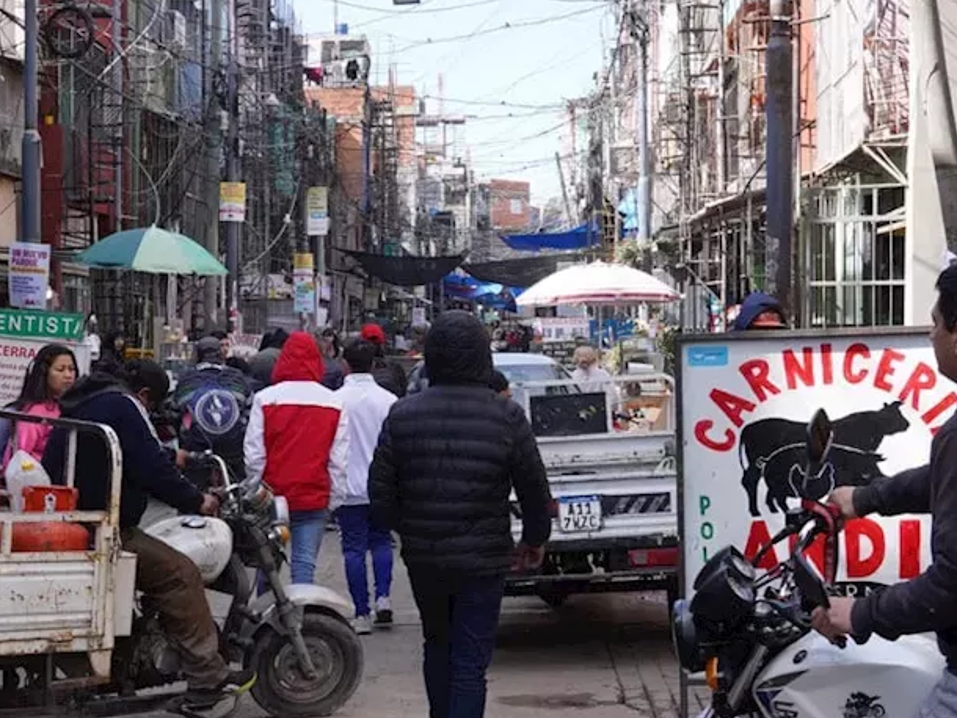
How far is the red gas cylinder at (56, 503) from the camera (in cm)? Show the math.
Edges: (12, 528), (94, 529)
Physical span ≈ 33.6 cm
Apparent span = √((94 − 12)² + (529 − 528)²) = 82 px
Focal length ≈ 1890 px
Depth = focal length × physical span / apparent span = 1890 × 33.6 / 82 = 774.4 cm
